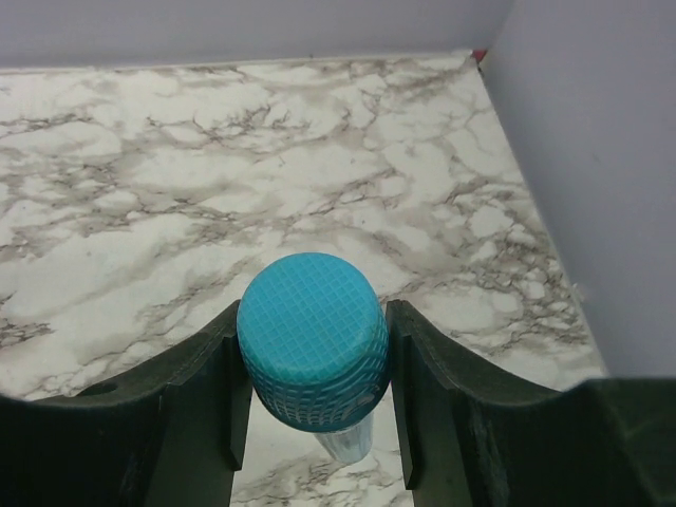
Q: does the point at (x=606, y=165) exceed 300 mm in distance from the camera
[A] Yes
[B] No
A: A
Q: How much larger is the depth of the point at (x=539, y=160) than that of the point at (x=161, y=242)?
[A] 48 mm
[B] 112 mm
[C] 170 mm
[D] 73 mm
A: B
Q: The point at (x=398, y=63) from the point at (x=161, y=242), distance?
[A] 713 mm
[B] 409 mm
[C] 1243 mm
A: B
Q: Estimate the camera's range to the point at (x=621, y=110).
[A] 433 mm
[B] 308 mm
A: A
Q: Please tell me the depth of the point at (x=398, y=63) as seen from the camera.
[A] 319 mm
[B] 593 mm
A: B
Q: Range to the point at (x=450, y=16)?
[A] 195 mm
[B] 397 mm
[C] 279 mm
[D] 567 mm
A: D
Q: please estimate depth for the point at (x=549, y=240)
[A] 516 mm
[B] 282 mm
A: A
